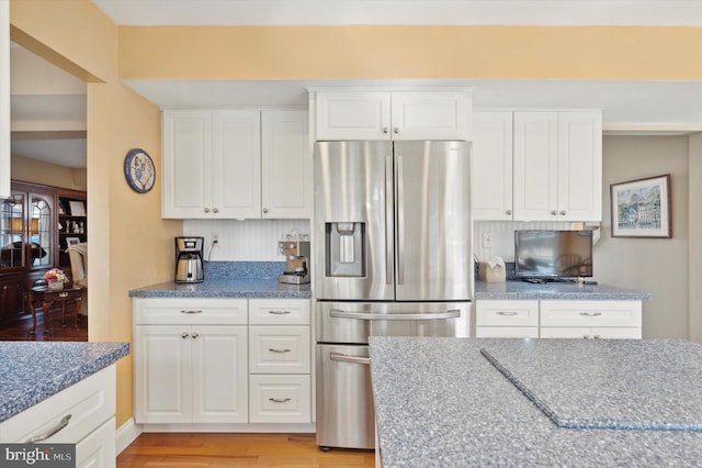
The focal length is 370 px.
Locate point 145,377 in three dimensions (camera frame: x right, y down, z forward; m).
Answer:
(-1.31, 0.91, 2.38)

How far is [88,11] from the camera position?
203 centimetres

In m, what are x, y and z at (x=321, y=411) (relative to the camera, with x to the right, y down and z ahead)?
(-0.18, 1.08, 2.28)

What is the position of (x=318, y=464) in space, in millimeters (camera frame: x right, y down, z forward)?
(-187, 1325, 2160)

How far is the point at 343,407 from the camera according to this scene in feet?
7.41

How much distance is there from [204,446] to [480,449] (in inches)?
88.4

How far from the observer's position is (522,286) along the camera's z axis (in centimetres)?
265

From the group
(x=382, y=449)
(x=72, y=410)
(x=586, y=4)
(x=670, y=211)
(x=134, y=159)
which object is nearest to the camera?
(x=382, y=449)

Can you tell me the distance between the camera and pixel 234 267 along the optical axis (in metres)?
3.03

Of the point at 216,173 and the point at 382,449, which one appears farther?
the point at 216,173

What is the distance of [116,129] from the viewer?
229cm

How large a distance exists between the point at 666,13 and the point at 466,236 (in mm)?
1675

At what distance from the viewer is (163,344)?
2.38 metres

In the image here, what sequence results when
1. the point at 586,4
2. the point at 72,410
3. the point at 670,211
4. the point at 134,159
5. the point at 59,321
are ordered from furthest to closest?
1. the point at 59,321
2. the point at 670,211
3. the point at 134,159
4. the point at 586,4
5. the point at 72,410

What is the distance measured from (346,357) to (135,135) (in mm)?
1979

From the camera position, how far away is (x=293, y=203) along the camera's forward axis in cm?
277

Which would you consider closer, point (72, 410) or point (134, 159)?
point (72, 410)

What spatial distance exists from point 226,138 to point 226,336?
1402mm

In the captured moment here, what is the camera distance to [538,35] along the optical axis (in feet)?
7.46

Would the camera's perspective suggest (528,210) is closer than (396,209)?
No

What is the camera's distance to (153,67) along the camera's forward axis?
228cm

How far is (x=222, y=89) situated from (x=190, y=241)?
1156 mm

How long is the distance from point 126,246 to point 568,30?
3.04 metres
